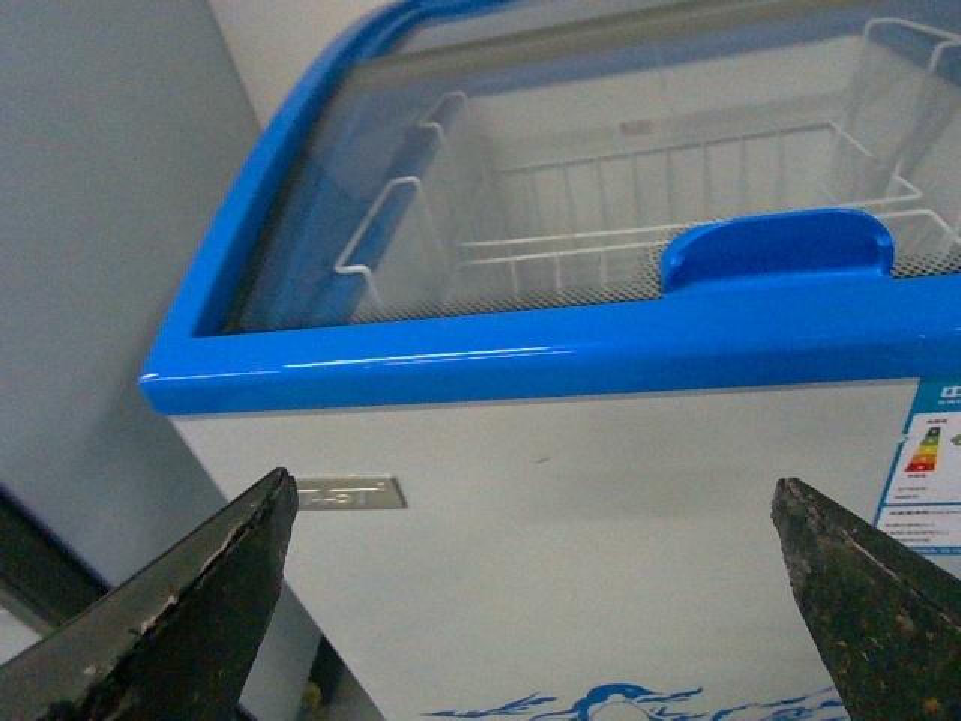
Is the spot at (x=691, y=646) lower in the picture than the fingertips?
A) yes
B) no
A
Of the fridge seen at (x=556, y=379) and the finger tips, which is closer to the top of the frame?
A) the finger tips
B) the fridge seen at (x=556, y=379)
B
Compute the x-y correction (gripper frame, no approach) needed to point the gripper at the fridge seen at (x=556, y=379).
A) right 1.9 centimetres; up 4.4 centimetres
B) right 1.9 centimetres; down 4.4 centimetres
B
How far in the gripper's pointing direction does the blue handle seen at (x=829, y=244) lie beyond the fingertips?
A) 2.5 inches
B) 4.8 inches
B
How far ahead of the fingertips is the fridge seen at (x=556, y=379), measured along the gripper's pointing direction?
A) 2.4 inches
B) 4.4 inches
B
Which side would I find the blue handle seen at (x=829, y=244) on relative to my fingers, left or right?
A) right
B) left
A
